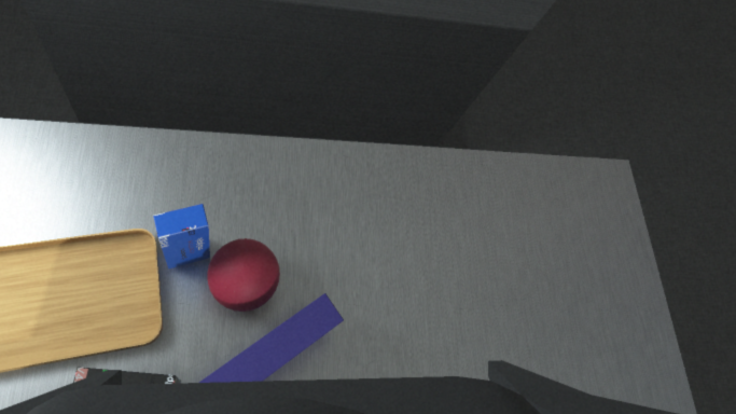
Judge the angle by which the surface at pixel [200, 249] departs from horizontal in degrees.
90
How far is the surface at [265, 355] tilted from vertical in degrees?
90
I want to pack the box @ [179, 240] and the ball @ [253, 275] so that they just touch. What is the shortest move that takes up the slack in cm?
0.7
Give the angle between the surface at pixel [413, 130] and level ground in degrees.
90
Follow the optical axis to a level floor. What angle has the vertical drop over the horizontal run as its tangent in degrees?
66
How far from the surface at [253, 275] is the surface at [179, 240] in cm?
7.1
